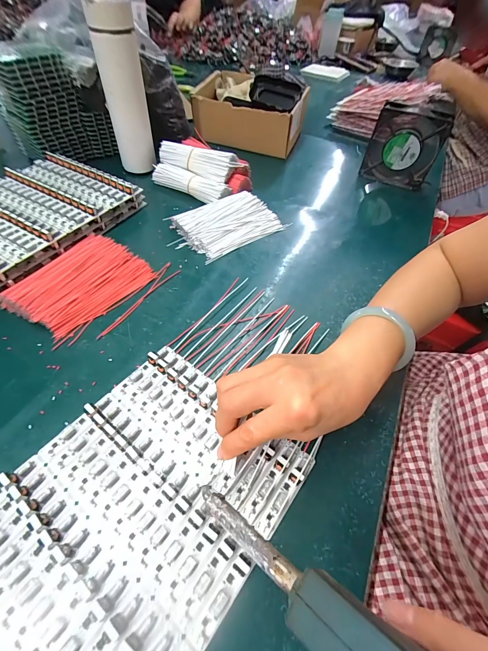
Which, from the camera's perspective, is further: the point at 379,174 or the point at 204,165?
the point at 379,174

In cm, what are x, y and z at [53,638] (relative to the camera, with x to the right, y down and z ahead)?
(-12.1, 19.9, 18.2)

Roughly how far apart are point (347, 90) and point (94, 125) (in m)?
0.969

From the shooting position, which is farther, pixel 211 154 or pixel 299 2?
pixel 299 2

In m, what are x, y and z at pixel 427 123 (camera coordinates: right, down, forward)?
(0.314, -0.346, 0.504)

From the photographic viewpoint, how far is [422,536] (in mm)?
283

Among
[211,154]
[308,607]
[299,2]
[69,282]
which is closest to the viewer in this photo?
[308,607]

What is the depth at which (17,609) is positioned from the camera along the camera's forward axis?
0.626 ft

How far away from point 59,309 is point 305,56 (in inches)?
61.08

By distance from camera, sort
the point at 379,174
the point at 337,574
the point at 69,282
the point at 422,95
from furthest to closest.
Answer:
the point at 422,95
the point at 379,174
the point at 69,282
the point at 337,574

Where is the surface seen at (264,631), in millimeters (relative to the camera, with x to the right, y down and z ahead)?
(14, 205, 195)

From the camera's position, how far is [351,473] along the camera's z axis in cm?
26.0

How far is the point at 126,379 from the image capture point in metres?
0.296

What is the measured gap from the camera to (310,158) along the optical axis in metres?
0.643

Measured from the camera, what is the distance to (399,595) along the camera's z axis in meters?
0.257

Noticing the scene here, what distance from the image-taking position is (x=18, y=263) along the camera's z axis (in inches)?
13.66

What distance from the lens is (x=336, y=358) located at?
24.5 cm

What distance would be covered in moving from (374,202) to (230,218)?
0.336m

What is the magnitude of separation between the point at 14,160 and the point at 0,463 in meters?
0.587

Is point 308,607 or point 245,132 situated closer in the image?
point 308,607

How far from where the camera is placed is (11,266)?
13.47 inches

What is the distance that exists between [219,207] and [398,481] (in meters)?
0.436

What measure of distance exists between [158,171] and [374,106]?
525mm
